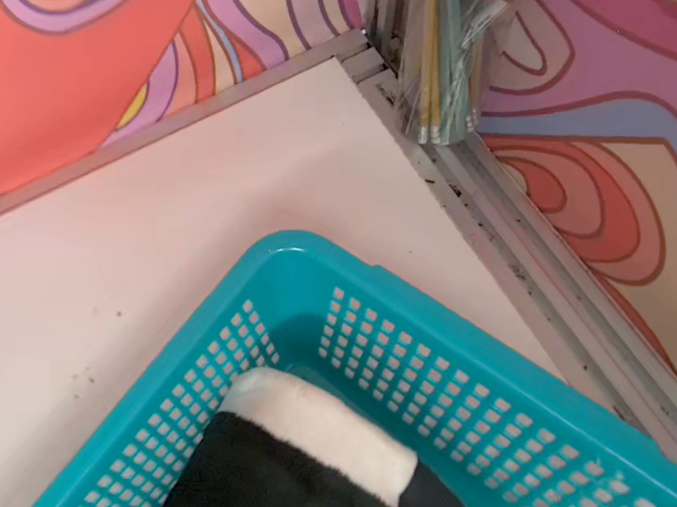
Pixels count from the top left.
Which is farther from the spot the photo was taken from, the spot at column 125, row 1 or the spot at column 581, row 462? -> spot at column 125, row 1
Which is farther from the spot the photo was taken from, the spot at column 614, row 168 or the spot at column 152, row 72? -> spot at column 152, row 72
Which is farther from the spot the photo was taken from, the spot at column 85, row 335 or the spot at column 504, row 357? -> spot at column 85, row 335
how far away is the spot at column 469, row 85 from the camera in this shot
I need it in cm. Just the number. -> 47
Judging from the image, how far is the spot at column 504, row 357 from the spot at column 581, row 462? I need it in cm. Just the number. -> 5
